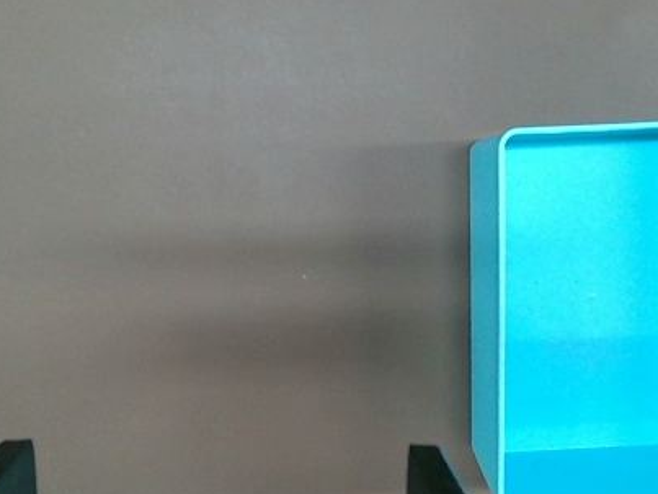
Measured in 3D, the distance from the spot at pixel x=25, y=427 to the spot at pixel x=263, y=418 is 22.8 cm.
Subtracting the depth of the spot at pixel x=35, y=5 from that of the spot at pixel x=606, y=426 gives 11.5 cm.
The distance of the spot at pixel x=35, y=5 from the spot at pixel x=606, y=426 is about 65.4 cm.
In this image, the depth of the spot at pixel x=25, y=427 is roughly 58.2 cm.
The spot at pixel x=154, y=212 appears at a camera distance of 55.9 cm.
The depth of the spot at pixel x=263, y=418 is 60.2 cm.
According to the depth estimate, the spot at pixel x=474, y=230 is 57.3 cm from the camera.
